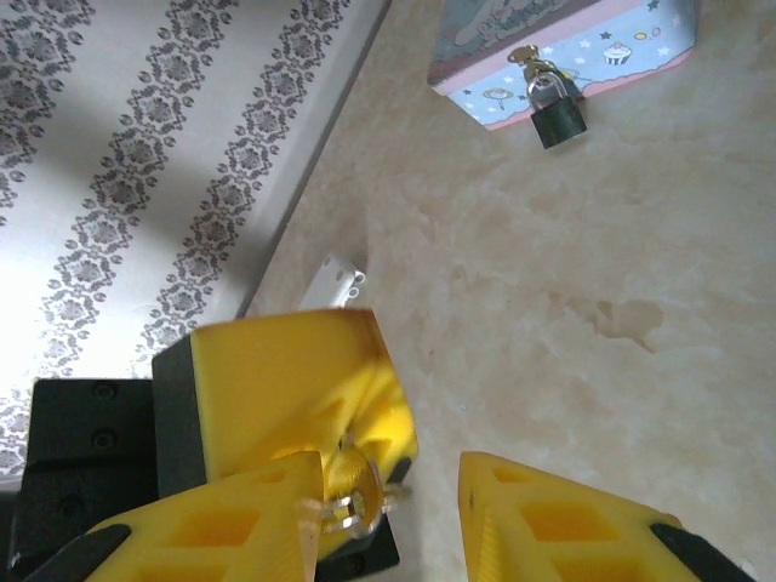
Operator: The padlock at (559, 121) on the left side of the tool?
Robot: no
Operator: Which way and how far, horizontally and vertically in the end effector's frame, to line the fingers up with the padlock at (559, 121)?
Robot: right by 122 millimeters / up by 37 millimeters
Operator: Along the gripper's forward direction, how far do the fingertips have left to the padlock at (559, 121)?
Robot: about 287 millimeters
